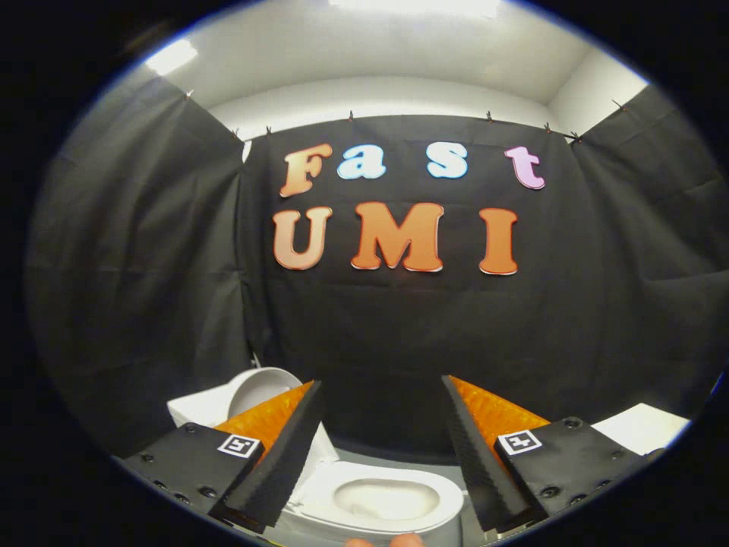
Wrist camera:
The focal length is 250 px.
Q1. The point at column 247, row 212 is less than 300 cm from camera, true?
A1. yes

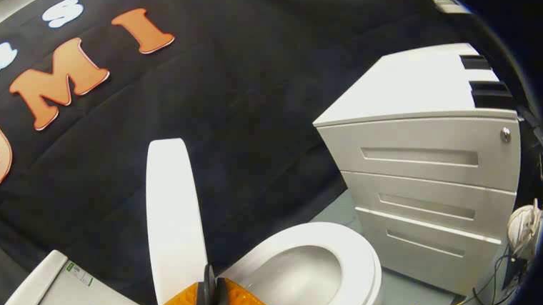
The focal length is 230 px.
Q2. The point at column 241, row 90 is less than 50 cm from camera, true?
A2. no

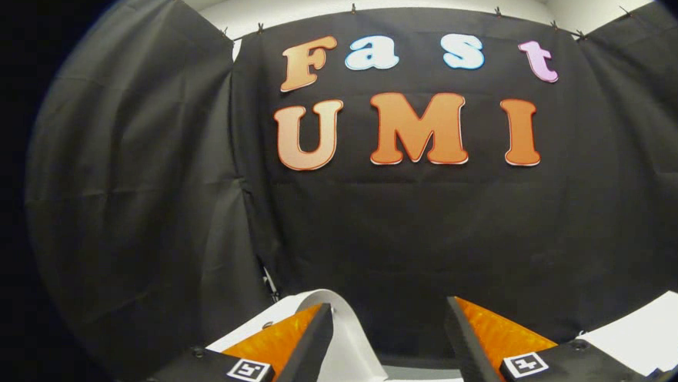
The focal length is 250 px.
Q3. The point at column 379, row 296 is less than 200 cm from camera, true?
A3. yes

